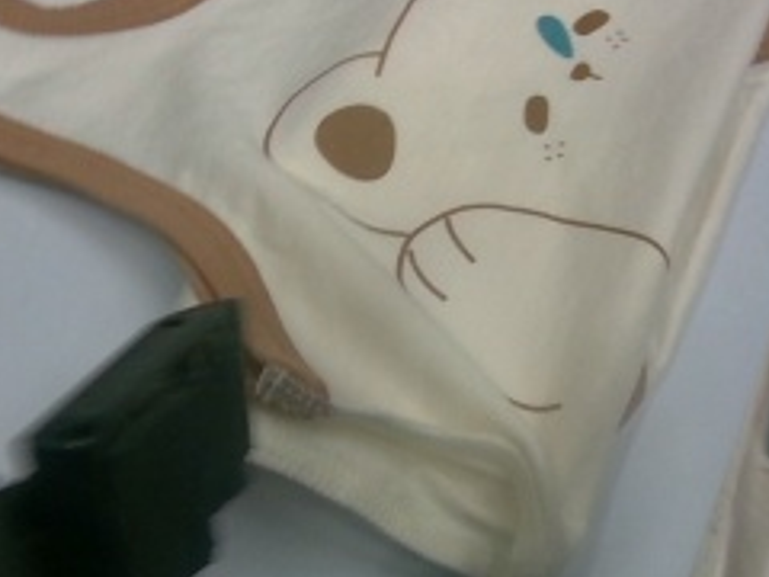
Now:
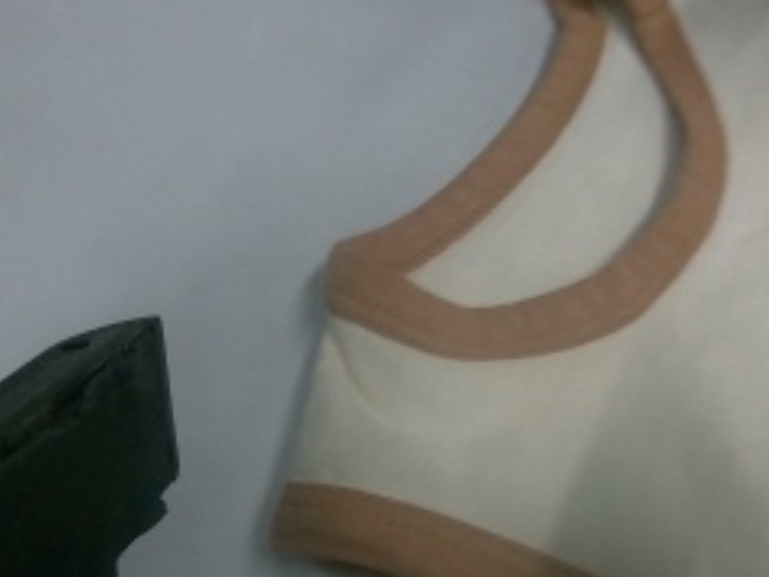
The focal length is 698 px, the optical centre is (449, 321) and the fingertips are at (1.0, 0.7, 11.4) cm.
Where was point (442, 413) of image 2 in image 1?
[2, 61]
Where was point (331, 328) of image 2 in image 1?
out of view
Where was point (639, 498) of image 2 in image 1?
[131, 112]
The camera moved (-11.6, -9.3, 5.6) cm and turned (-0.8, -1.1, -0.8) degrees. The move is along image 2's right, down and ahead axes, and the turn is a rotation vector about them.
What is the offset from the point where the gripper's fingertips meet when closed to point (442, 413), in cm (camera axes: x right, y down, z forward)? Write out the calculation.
Match in image 1: (2, 61)
Lens distortion: small
Corrected for the turn = (2, 61) rotated by (0.8, 1.1, 0.8) degrees = (22, 47)
Parallax in x = 22 − 442 = -420 px
Pixels from centre = 22 − 449 = -427 px
Depth = (focal length × move right − pixels from centre × move ahead) / parallax = (698 × (-11.6) − (-427) × 5.6) / (-420) = (-8096.8 − (-2391.2)) / (-420) = -5705.6 / (-420) = 13.6 cm
Right of the camera = (x − centre x) × depth / focal length = (442 − 449) × 13.6 / 698 = -0.1 cm
Down from the camera = (y − centre y) × depth / focal length = (413 − 321) × 13.6 / 698 = 1.8 cm
Offset = (right, down, depth) − fingertips = (-0.1, 1.8, 13.6) − (1.0, 0.7, 11.4) = (-1.1, 1.1, 2.2) cm
Between the fingers? no
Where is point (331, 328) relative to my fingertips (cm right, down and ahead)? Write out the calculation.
Match in image 1: out of view, so can't triangulate
Depth by eye ≈ 13.9 cm
Right of the camera = (x − centre x) × depth / focal length = (331 − 449) × 13.9 / 698 = -2.3 cm
Down from the camera = (y − centre y) × depth / focal length = (328 − 321) × 13.9 / 698 = 0.1 cm
Offset = (right, down, depth) − fingertips = (-2.3, 0.1, 13.9) − (1.0, 0.7, 11.4) = (-3.3, -0.6, 2.5) cm
Between the fingers? no
